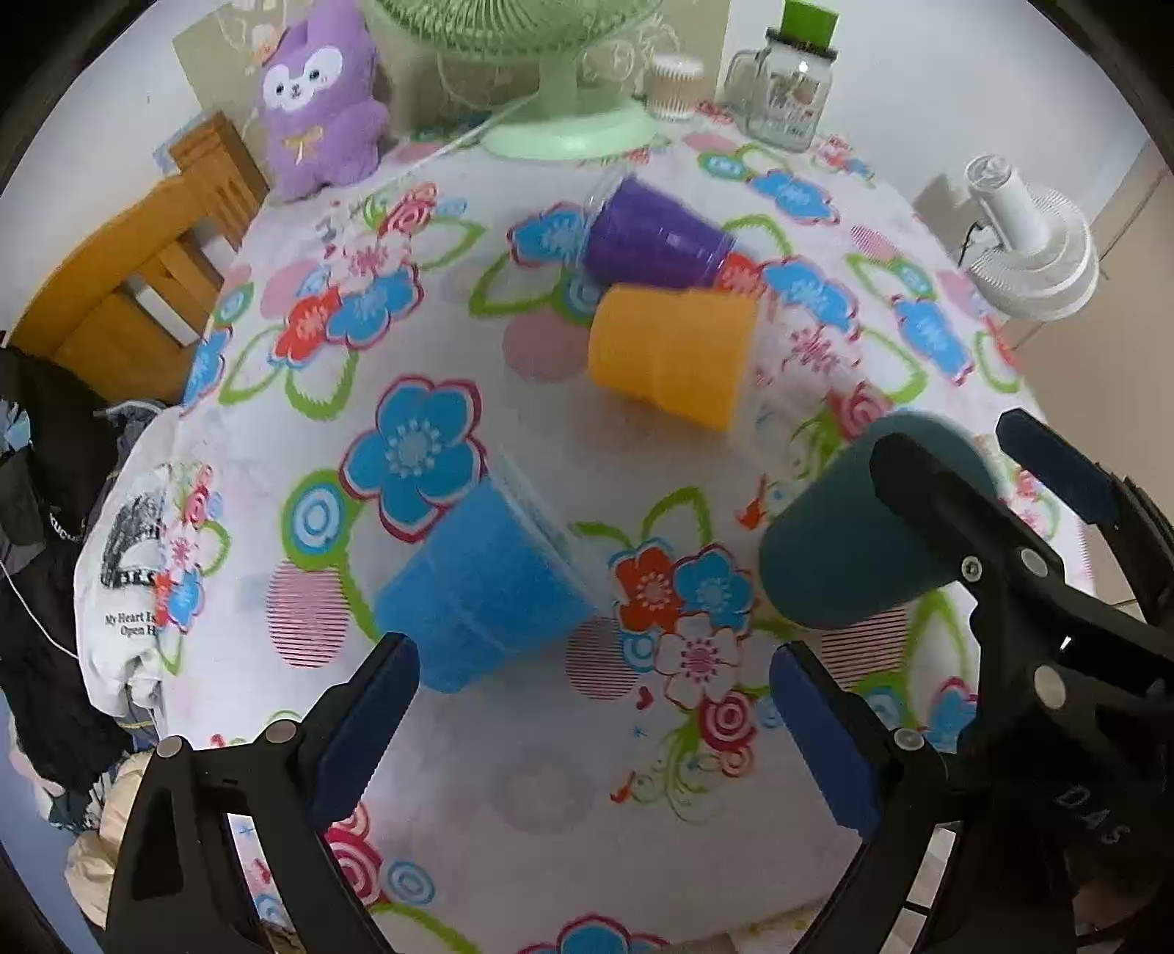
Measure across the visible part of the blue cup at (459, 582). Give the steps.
Physical size: about 5.1 cm
Edge pixels: (425, 542), (518, 652)
Size in pixels = sqrt((518 - 425)^2 + (652 - 542)^2) = 144 px
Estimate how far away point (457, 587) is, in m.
0.144
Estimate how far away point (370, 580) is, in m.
0.205
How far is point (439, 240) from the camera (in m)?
0.277
